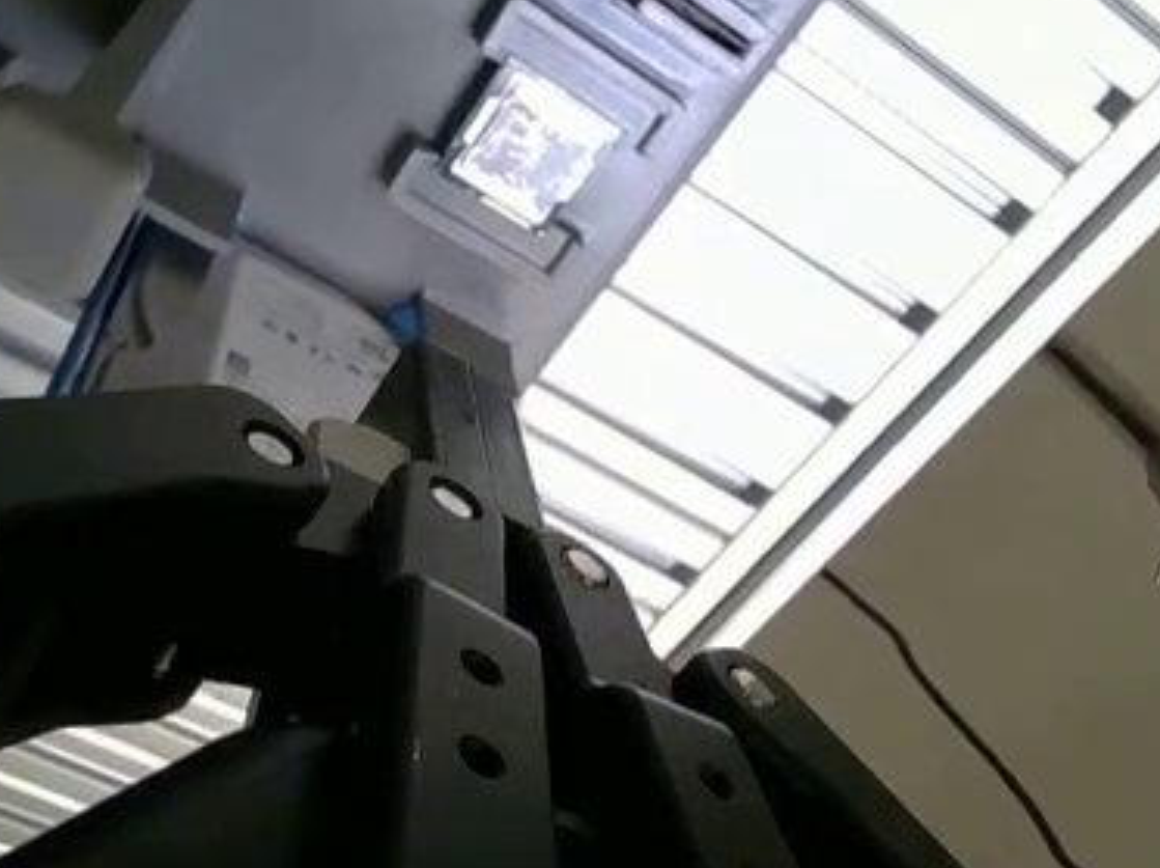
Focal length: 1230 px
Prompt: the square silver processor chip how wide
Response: 3.5 cm

